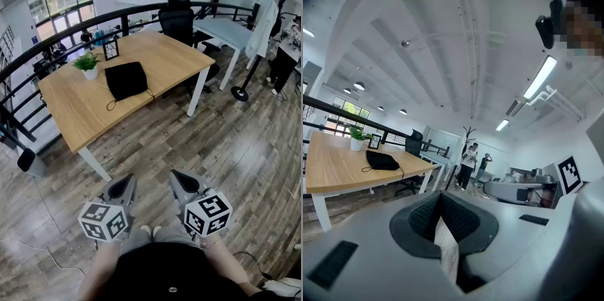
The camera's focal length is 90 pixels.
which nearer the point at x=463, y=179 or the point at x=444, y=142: the point at x=463, y=179
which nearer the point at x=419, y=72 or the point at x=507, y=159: the point at x=419, y=72
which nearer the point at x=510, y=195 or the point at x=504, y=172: the point at x=510, y=195
